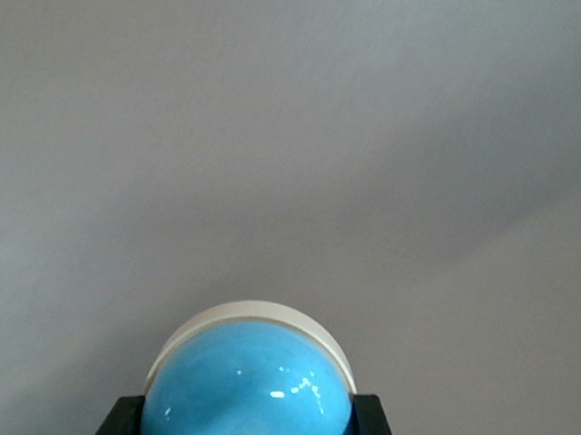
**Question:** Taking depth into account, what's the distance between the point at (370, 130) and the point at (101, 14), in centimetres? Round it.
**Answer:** 15

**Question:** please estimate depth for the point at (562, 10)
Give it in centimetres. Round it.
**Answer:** 27

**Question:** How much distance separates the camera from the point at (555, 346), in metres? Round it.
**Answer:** 0.30

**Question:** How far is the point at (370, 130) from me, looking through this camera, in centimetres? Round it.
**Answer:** 28

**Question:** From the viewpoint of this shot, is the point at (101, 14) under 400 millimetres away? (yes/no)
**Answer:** Yes.

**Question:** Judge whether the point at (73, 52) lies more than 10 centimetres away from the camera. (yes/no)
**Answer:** Yes.

